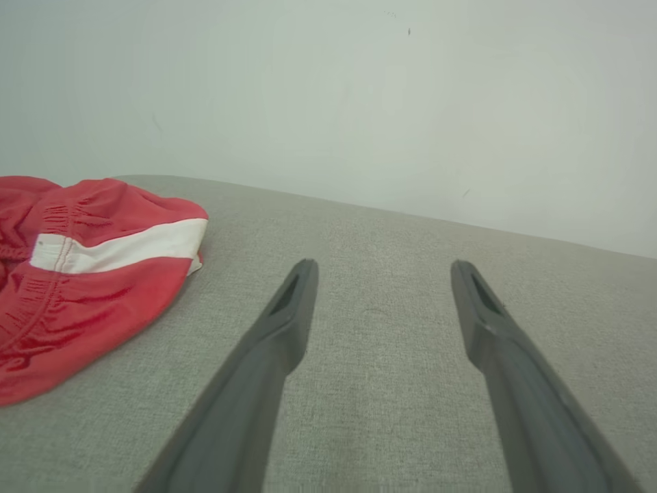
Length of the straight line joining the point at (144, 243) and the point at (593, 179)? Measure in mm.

766 mm

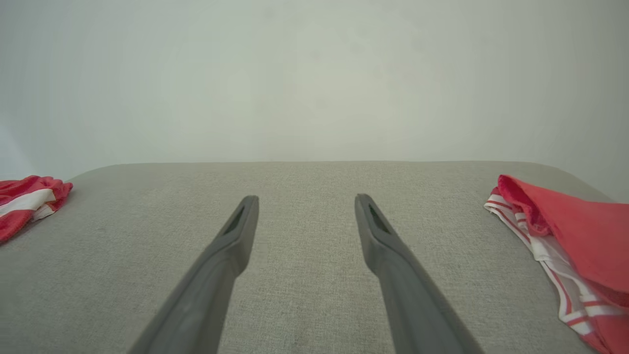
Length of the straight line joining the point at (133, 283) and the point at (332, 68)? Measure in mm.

543 mm

